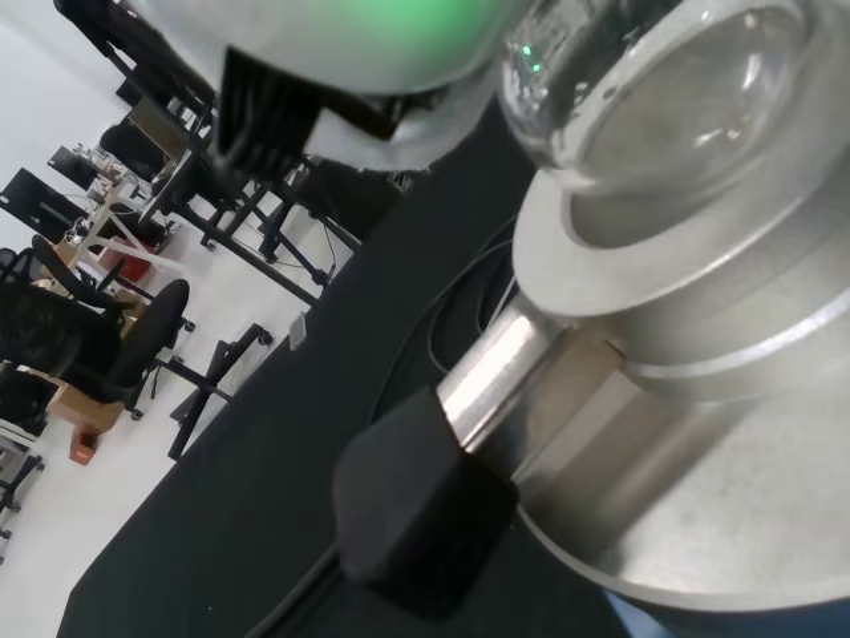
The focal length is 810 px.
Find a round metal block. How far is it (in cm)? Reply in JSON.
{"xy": [717, 332], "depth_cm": 11.9}
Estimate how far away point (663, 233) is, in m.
0.122
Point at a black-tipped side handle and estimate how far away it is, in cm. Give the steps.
Pixel: (419, 512)
Edge pixels: (346, 573), (478, 461)
Size in the image = √((478 − 346)² + (573 − 461)²) = 173 px
Physical size ≈ 3.0 cm
Depth = focal length × physical size ÷ size in the image = 810 × 3.0 ÷ 173 = 14.0 cm
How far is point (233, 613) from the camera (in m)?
0.443
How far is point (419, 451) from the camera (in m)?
0.147
